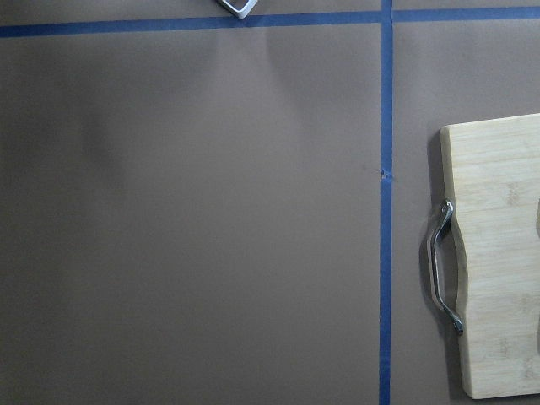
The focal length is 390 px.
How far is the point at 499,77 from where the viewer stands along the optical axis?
0.327 m

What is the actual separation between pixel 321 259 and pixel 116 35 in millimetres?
262

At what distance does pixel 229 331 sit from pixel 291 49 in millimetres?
250

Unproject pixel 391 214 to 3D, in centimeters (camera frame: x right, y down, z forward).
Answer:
(10.4, 0.9, 33.8)

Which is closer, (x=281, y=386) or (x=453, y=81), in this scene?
(x=453, y=81)

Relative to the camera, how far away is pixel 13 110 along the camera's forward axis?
34.2 cm

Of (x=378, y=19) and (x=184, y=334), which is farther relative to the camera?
(x=184, y=334)

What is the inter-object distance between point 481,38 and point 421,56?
0.051 m

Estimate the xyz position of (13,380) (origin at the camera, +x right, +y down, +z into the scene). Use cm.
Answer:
(-23.6, 16.1, 35.8)

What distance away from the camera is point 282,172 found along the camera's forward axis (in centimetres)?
33.9

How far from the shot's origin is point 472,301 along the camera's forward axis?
1.072 feet

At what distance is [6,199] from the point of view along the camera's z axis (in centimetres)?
34.7

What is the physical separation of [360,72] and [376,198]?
10.7cm

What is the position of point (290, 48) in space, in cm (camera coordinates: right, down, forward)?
(1.7, -13.2, 33.1)

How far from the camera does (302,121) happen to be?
13.19 inches

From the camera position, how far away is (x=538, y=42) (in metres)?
0.324

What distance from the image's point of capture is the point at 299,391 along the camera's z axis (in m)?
0.351

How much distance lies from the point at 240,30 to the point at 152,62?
0.264 ft

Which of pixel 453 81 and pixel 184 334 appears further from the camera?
pixel 184 334

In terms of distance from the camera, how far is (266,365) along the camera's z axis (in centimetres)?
35.0

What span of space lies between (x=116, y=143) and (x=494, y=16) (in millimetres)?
336
